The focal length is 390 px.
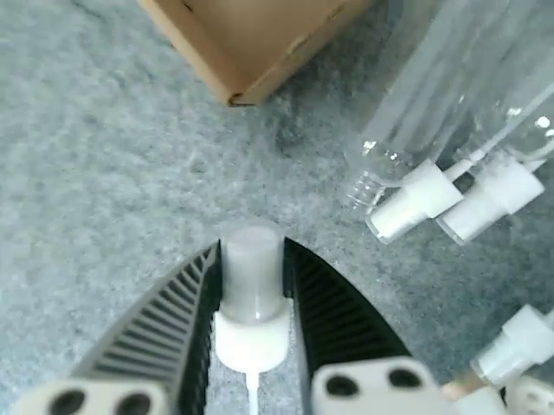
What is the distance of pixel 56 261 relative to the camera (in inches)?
8.55

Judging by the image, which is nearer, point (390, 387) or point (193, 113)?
point (390, 387)

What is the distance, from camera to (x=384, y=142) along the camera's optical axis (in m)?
0.182

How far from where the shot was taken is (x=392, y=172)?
0.185 m

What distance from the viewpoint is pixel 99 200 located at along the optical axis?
202 mm

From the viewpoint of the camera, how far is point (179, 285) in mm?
107

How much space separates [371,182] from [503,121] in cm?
6.1

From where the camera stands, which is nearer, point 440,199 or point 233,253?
point 233,253

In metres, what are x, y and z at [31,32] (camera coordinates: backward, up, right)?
(-0.182, 0.081, -0.111)

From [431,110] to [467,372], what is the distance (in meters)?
0.131

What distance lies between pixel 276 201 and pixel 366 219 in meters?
0.045

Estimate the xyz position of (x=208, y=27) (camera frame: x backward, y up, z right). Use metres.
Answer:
(-0.176, 0.080, -0.028)

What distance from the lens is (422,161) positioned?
18.1 cm

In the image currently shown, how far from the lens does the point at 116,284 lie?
217mm

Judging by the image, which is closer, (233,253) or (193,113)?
(233,253)

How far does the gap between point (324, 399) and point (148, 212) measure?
6.07 inches

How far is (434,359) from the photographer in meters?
0.211
